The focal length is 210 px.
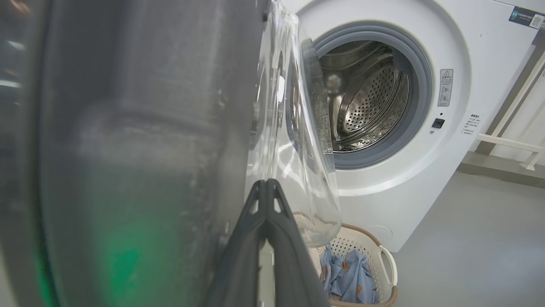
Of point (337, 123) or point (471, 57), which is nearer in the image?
point (471, 57)

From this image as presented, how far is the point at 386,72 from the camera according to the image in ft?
2.21

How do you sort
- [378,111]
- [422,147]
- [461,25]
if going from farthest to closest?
[378,111], [422,147], [461,25]

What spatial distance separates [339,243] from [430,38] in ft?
1.74

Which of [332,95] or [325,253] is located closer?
[325,253]

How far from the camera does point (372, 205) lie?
0.56 meters

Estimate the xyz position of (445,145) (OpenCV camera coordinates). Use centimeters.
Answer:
(39.1, -0.5, 46.2)

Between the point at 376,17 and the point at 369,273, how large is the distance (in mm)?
545

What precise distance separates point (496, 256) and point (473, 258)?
111 millimetres

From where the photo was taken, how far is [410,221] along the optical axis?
57.8 centimetres

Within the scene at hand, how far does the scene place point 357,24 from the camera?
383 mm

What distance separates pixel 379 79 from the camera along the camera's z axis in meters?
0.69

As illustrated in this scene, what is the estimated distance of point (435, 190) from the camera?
0.52m

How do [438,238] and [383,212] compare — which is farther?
[438,238]

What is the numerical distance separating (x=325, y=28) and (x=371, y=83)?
0.39 metres

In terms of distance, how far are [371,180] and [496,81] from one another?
1.050ft

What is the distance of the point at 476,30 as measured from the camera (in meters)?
0.35

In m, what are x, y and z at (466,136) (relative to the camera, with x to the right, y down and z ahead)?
(0.425, -0.024, 0.445)

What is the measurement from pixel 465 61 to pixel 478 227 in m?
0.80

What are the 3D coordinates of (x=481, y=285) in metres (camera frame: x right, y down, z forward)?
(0.635, 0.415, 0.594)

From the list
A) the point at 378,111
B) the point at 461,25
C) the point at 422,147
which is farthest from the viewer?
the point at 378,111

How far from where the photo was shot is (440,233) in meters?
0.76

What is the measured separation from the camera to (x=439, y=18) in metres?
0.36
